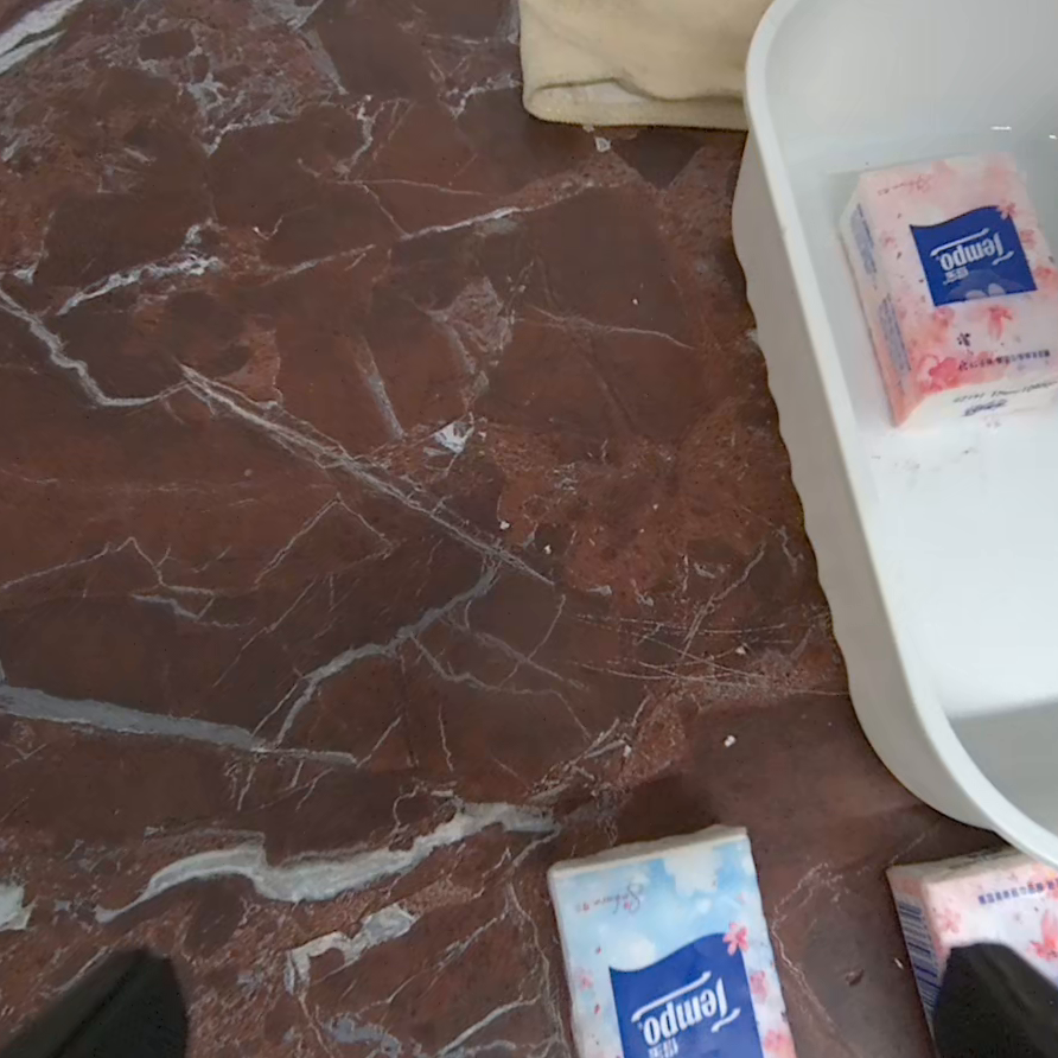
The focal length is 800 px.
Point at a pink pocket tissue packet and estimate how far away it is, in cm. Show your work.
Position in the image: (953, 261)
Edges: (926, 164), (996, 410)
Size in pixels = √((996 − 926)² + (410 − 164)²) = 256 px
Actual size ≈ 7.7 cm
Distance = focal length × actual size ÷ size in pixels = 800 × 7.7 ÷ 256 = 24.1 cm
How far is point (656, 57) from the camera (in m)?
0.293
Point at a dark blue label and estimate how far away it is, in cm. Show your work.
Position in the image: (683, 1002)
Edges: (619, 1030), (750, 1002)
Size in pixels = √((750 − 619)² + (1030 − 1002)²) = 134 px
Actual size ≈ 3.2 cm
Distance = focal length × actual size ÷ size in pixels = 800 × 3.2 ÷ 134 = 19.1 cm
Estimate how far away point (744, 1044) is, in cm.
18.8
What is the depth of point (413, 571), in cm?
24.6
